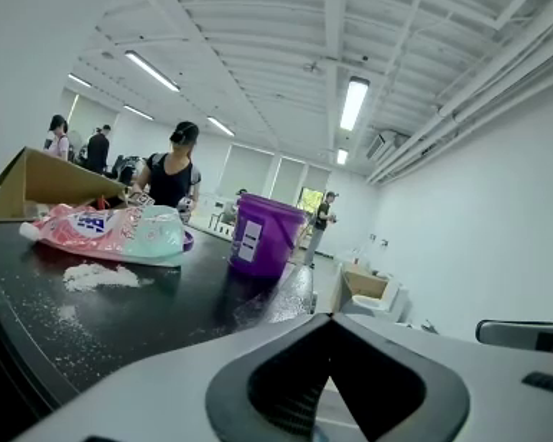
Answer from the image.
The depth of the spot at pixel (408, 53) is 53.6 inches.
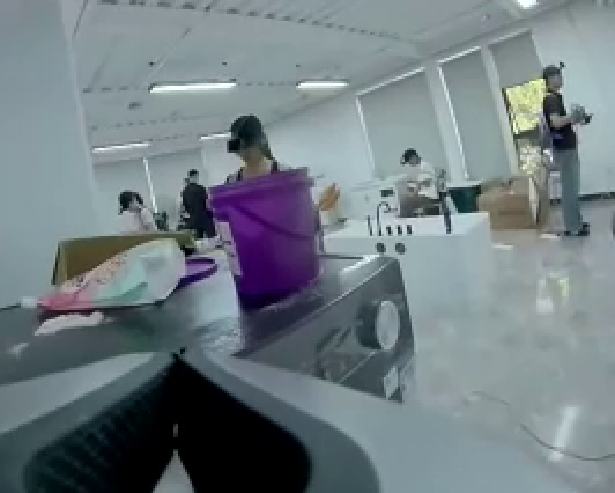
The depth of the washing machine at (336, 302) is 17.3 inches.
